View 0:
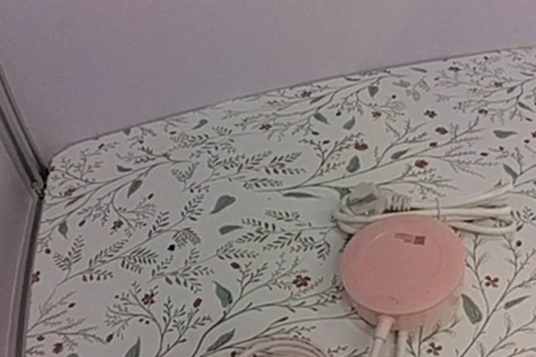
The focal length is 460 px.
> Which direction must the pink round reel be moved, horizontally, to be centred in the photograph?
left
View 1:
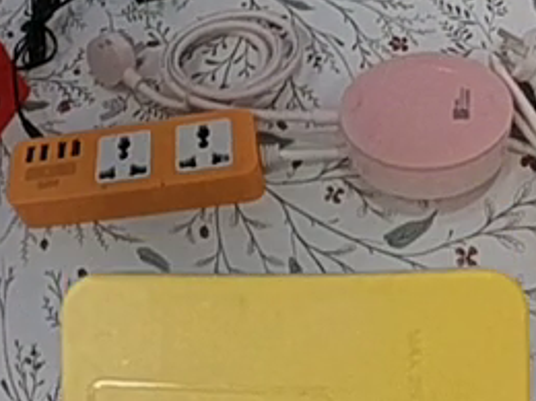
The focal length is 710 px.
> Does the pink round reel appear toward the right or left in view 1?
right
